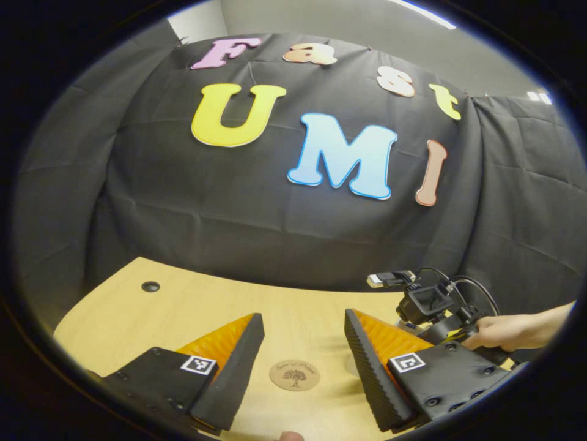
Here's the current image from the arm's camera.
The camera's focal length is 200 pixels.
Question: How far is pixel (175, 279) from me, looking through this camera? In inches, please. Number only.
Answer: 21.9

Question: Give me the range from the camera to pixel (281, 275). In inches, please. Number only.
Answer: 28.2

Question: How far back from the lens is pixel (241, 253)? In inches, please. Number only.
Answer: 27.5

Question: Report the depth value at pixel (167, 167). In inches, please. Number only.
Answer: 25.4

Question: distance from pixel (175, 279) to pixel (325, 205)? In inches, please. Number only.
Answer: 24.2

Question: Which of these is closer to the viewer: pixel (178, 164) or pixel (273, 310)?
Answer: pixel (273, 310)

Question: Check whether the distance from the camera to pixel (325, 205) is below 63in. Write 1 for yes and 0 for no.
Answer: 1

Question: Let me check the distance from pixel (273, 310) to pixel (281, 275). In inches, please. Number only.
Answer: 8.0

